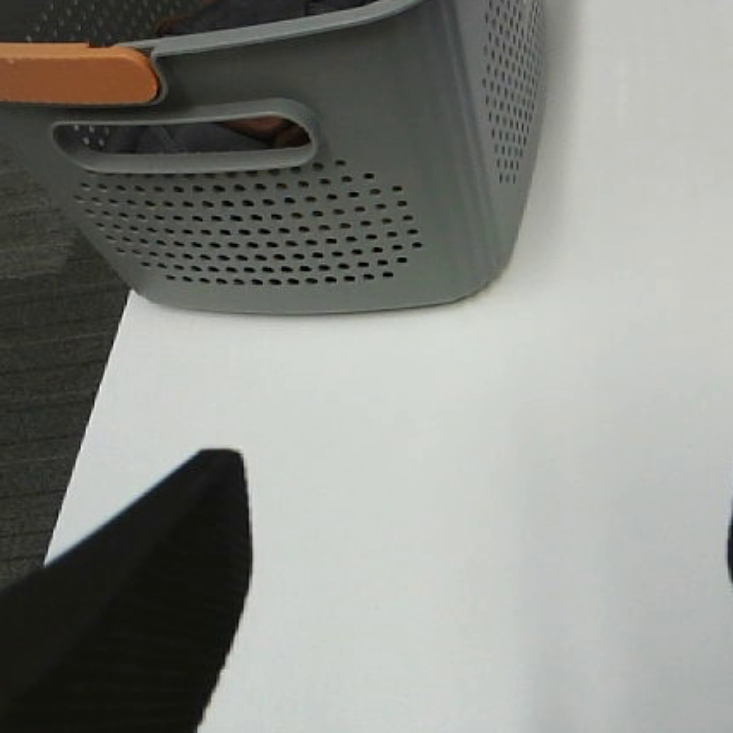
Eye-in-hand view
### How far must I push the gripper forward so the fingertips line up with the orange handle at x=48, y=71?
9.4 inches in the pointing direction.

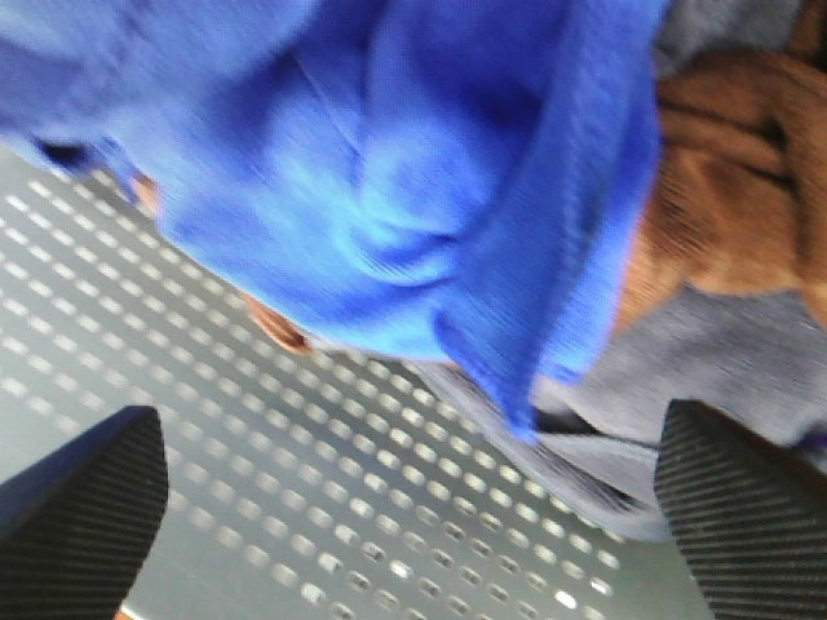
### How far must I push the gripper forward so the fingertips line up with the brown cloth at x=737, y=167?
2.3 inches in the pointing direction.

